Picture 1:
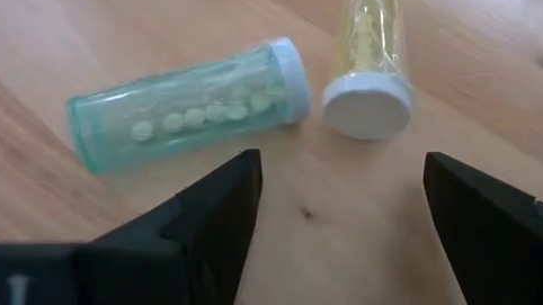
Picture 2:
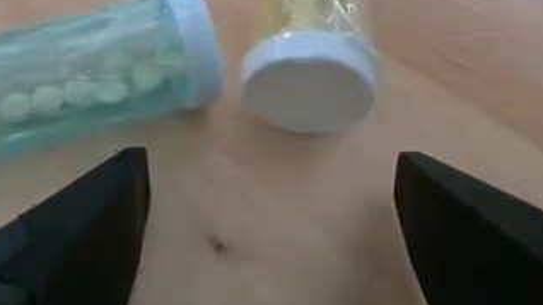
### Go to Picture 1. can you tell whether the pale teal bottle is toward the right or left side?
left

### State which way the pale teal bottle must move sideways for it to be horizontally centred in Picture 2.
right

